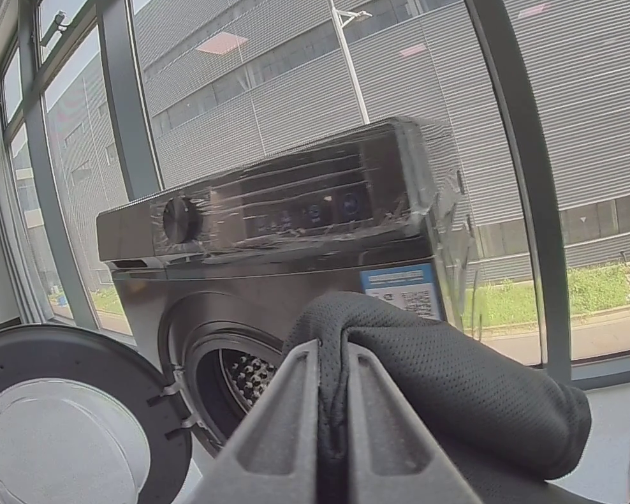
Input: Is the separation between pixel (360,283) and the camera under 0.1 meters?
Output: nope
Input: What's the distance from my viewpoint to pixel (335,75)?
Output: 0.873 meters
Input: Which of pixel (526,157) or pixel (511,192) is the shorter distance from the camera?
Output: pixel (526,157)
Input: Depth estimate for pixel (336,270), please.
Output: 0.329 meters
Input: Let me know whether pixel (245,130) is farther from the camera than 2 meters.
Output: nope
Input: How far apart, point to point, are pixel (526,157) and pixel (511,192)?
Output: 0.138 meters
Input: depth of pixel (238,3)
Output: 0.952 meters
